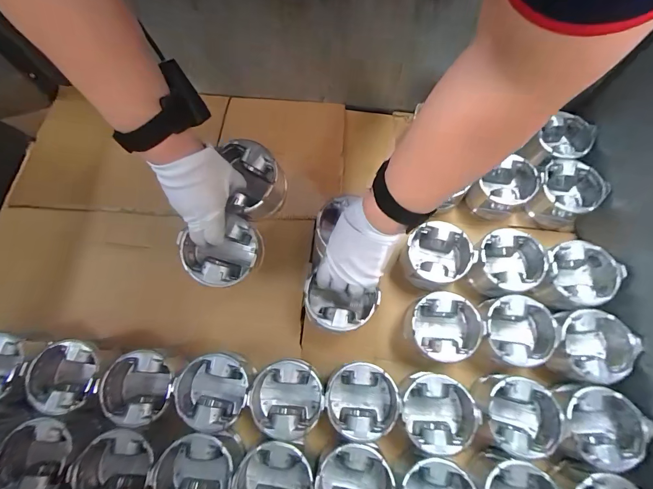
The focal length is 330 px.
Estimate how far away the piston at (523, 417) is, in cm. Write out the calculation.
Endpoints: (482, 417), (564, 417)
Real size ≈ 11.6 cm
Size in pixels = 564 − 482 = 82 px
Distance = focal length × real size ÷ size in pixels = 330 × 11.6 ÷ 82 = 46.7 cm
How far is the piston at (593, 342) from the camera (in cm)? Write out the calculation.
Endpoints: (554, 350), (642, 350)
Real size ≈ 12.8 cm
Size in pixels = 642 − 554 = 88 px
Distance = focal length × real size ÷ size in pixels = 330 × 12.8 ÷ 88 = 48.0 cm
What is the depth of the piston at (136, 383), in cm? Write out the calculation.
Endpoints: (135, 350), (135, 427)
Real size ≈ 11.2 cm
Size in pixels = 427 − 350 = 77 px
Distance = focal length × real size ÷ size in pixels = 330 × 11.2 ÷ 77 = 48.0 cm
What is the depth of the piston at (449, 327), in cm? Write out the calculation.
Endpoints: (404, 327), (484, 327)
Real size ≈ 12.2 cm
Size in pixels = 484 − 404 = 80 px
Distance = focal length × real size ÷ size in pixels = 330 × 12.2 ÷ 80 = 50.3 cm
